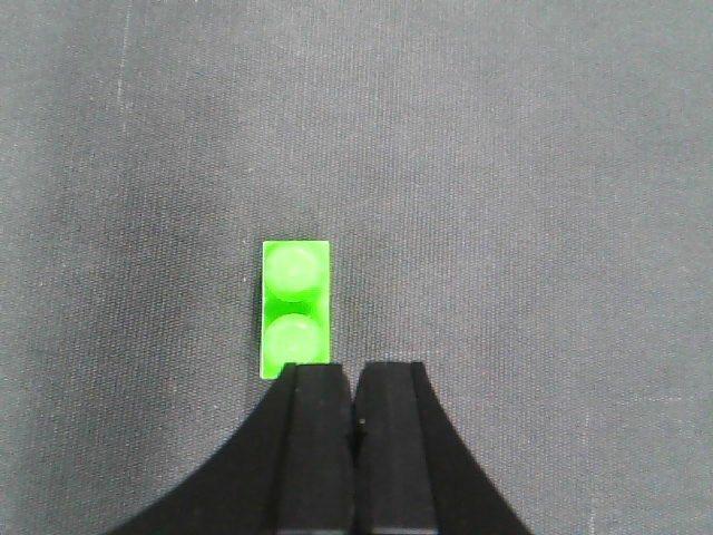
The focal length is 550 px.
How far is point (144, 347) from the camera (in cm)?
27.2
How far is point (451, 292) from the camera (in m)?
0.287
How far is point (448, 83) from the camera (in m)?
0.301
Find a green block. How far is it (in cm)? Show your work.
Location: (295, 266)
Edges: (262, 309), (329, 309)
Size in the image = 329 − 262 = 67 px
Physical size ≈ 2.9 cm
Depth = focal length × physical size / size in the image = 550 × 2.9 / 67 = 23.8 cm
